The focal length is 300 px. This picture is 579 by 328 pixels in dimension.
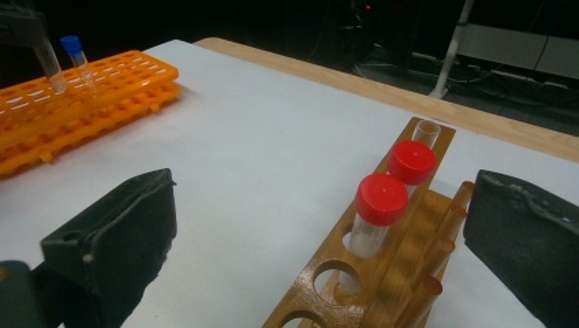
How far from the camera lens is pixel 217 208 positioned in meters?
0.286

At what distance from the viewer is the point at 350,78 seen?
530mm

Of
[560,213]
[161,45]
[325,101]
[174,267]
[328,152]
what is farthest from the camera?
[161,45]

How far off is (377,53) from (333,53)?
23.50 inches

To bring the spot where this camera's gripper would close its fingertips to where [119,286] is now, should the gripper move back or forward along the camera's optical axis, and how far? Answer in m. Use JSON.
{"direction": "back", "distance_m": 0.049}

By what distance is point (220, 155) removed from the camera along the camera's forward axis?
347 millimetres

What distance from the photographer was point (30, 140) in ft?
1.079

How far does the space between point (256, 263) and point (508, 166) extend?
0.956ft

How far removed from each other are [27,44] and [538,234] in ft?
1.116

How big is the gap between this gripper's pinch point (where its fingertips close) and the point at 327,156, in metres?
0.231

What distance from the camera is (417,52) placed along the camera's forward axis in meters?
2.008

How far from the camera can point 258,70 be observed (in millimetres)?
515

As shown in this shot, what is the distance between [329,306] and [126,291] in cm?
9.3

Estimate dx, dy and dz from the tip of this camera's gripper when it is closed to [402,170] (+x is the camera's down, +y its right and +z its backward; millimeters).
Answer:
(-3, 43, -24)

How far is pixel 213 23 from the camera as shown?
5.009 ft

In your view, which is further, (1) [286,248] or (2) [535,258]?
(1) [286,248]

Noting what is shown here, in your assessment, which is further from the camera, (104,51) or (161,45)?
(104,51)

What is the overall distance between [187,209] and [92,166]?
0.141m

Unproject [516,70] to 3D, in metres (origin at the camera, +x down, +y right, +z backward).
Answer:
(-0.552, 1.351, -1.746)

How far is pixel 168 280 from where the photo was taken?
0.232 m

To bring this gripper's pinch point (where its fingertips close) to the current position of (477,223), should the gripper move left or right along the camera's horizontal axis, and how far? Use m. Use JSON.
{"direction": "right", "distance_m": 0.042}

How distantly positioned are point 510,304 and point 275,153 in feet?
0.813

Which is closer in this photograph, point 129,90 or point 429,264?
point 429,264

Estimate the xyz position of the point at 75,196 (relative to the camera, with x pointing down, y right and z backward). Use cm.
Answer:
(3.3, -21.7, -30.0)

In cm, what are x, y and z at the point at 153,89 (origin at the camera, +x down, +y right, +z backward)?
(-10.4, -19.1, -41.8)

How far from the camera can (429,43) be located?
6.221ft

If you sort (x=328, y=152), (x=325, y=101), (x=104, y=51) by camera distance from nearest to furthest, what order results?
(x=328, y=152) → (x=325, y=101) → (x=104, y=51)
